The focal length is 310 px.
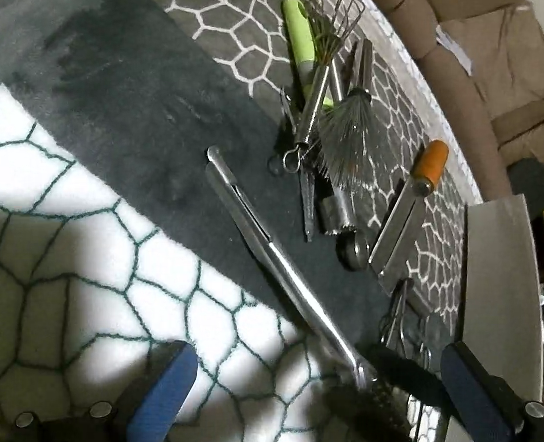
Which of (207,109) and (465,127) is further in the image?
(465,127)

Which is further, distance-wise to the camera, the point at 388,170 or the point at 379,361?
the point at 388,170

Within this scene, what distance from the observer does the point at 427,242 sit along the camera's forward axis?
0.287 metres

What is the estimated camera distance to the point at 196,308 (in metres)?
0.120

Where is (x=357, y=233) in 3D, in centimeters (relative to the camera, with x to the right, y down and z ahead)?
(5.3, 0.7, 18.8)

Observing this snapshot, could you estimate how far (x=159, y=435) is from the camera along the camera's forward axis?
0.072m

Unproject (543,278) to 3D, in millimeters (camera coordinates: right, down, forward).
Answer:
(1518, 285, 1229)

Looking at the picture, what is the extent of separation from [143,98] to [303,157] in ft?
0.300

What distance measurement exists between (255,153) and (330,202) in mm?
52

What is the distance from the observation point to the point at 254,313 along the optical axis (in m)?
0.137

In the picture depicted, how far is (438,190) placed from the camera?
0.349 meters

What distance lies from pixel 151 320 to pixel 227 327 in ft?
0.114

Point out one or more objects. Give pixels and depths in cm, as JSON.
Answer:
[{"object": "lime-green plastic handle", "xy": [298, 45], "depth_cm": 19.6}, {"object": "container", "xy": [500, 295], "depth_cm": 29.0}]

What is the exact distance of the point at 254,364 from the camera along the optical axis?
0.130 metres

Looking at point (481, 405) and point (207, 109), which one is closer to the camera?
point (481, 405)

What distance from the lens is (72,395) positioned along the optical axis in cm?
7.8

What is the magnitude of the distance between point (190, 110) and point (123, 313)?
94 mm

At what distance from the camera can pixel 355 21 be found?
0.292 meters
